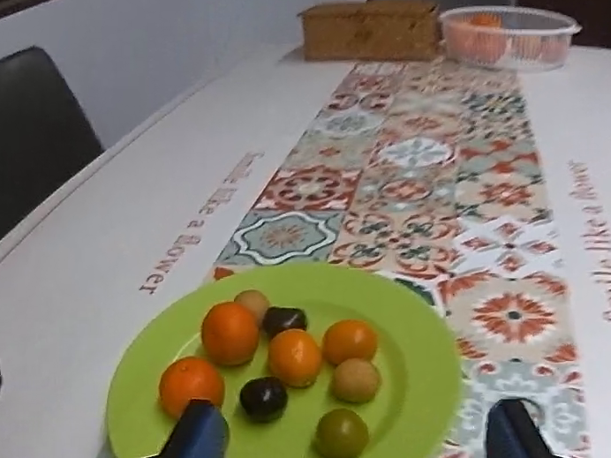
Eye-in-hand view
Would you mind estimating how wide the green fruit at pixel (339, 437) is? Round it.
1 inch
Camera distance of the green fruit at pixel (339, 437)? Round it.
11 inches
Could you tell me how far apart the woven box at pixel (339, 31) and the green fruit at pixel (339, 437) really are? Round it.
34 inches
what is distance of the large orange at pixel (226, 330) to the camera
Round it.
13 inches
Planning a pinch grasp: is the large orange at pixel (226, 330) narrower than the 4 inches finger gap? True or false?
True
